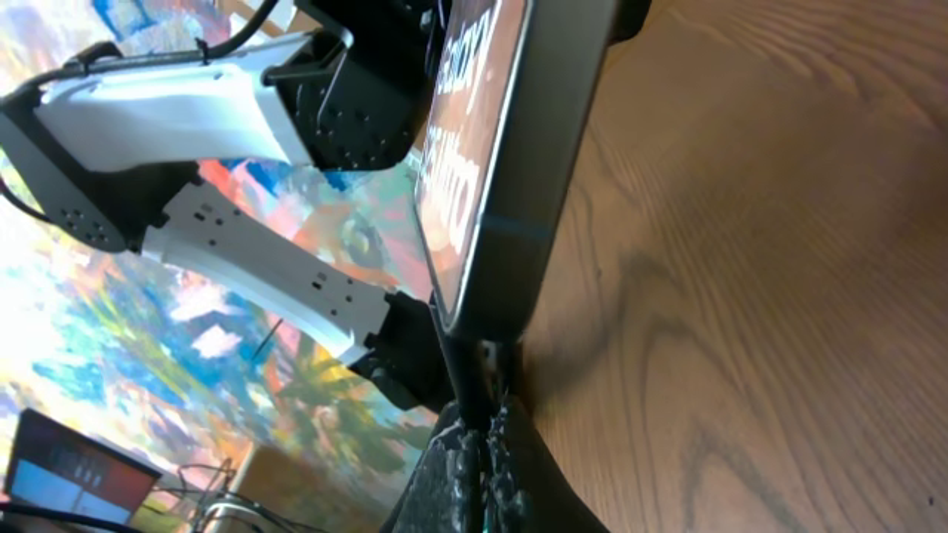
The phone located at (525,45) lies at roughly 4 centimeters from the camera.
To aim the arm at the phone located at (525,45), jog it 1 centimeter to the right and 7 centimeters up.
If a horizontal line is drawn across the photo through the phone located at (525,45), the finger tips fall below it.
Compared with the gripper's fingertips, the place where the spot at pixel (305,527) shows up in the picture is lower.
